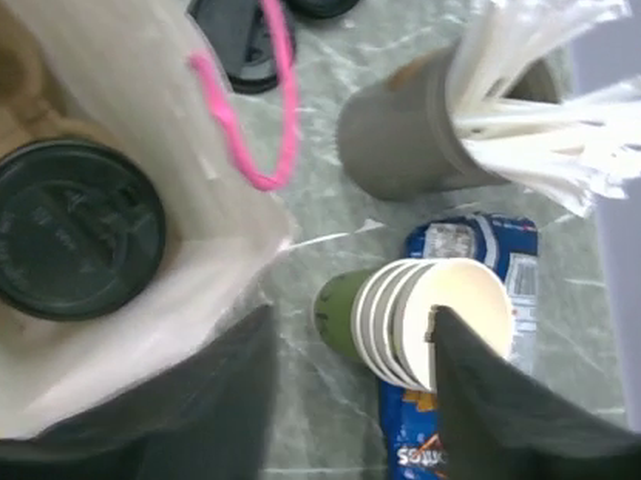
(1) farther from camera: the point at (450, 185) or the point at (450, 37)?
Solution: The point at (450, 37).
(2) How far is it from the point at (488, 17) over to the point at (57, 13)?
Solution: 23.2 centimeters.
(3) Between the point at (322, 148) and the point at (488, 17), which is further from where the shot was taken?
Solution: The point at (322, 148).
